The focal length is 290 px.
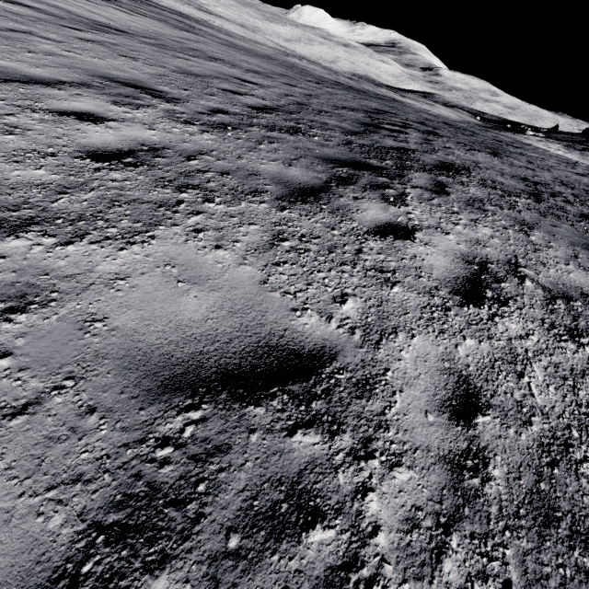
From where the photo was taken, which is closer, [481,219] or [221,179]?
[221,179]

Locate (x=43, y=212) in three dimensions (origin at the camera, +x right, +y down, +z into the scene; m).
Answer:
(-2.03, -0.67, 2.39)

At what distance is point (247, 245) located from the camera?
2.64 metres

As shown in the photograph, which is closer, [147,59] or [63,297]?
[63,297]

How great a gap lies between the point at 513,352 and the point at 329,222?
2.07 m

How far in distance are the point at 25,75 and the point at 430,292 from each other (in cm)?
598

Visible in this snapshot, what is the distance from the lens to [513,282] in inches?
127

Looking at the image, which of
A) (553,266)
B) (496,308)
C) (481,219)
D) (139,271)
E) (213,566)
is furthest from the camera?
(481,219)

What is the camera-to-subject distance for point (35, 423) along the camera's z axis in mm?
1367

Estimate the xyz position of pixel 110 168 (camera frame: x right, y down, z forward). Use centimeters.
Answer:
(-193, -132, 310)

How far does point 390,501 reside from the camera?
1498 mm

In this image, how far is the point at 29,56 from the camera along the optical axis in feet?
15.4

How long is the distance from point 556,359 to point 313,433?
232cm

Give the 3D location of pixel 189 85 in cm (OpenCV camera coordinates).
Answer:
(-221, -438, 616)

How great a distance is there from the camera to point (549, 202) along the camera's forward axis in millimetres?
6277

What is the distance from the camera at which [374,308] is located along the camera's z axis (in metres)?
2.45

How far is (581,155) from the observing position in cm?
2794

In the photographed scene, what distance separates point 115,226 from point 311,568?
2599mm

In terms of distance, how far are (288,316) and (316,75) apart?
1797 centimetres

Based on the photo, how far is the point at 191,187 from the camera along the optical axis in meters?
3.16

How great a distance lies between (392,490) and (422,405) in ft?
1.94

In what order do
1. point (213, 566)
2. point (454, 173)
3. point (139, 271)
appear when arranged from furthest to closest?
point (454, 173)
point (139, 271)
point (213, 566)
